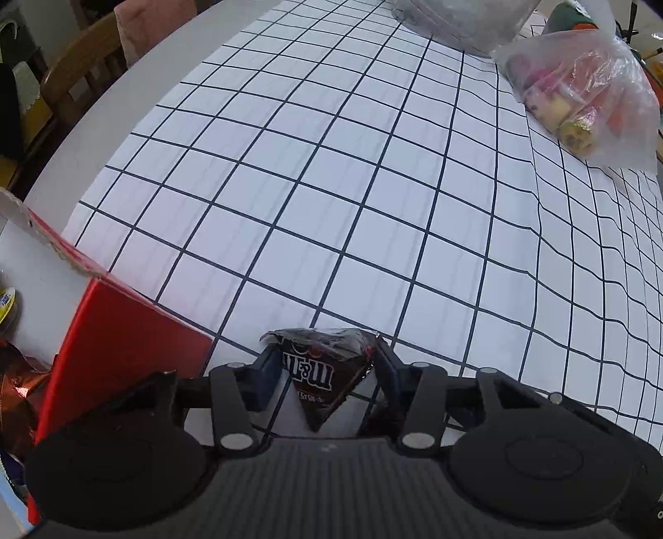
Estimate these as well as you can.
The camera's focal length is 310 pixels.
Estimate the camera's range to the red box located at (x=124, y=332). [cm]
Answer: Somewhere near 7.9 centimeters.
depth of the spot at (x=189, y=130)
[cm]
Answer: Maybe 21.7 centimeters.
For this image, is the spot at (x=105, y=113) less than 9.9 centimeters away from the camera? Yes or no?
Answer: no
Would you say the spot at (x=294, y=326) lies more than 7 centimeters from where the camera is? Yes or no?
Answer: yes
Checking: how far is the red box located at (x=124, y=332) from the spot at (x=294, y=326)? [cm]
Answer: About 10.3 centimeters.
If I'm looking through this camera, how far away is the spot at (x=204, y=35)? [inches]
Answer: Its depth is about 11.0 inches.
